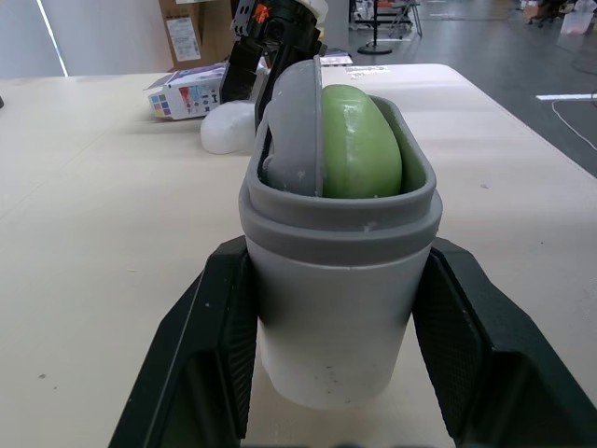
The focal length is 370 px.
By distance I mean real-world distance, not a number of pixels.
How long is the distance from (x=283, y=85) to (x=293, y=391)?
0.250ft

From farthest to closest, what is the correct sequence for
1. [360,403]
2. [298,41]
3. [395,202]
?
[298,41]
[360,403]
[395,202]

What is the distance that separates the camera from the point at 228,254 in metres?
0.081

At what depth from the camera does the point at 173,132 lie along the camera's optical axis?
0.351 meters

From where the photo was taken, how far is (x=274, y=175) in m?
0.075

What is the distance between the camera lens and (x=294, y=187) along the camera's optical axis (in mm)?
73

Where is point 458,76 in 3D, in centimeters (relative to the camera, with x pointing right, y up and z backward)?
(20.9, 19.4, -48.0)

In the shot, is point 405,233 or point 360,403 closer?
point 405,233

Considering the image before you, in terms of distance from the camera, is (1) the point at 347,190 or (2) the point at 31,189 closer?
(1) the point at 347,190

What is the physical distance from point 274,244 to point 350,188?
19mm

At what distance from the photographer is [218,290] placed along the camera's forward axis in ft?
0.232

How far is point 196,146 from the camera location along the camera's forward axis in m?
0.323

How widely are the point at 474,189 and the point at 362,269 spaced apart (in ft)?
0.718

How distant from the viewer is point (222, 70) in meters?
0.364

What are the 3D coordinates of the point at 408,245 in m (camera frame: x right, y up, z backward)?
(0.020, -0.004, -0.067)

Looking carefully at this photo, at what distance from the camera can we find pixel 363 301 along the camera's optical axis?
0.230 feet

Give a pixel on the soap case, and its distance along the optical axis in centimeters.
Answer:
(336, 317), 7.2 centimeters

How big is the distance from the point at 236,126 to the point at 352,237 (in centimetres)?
25.1
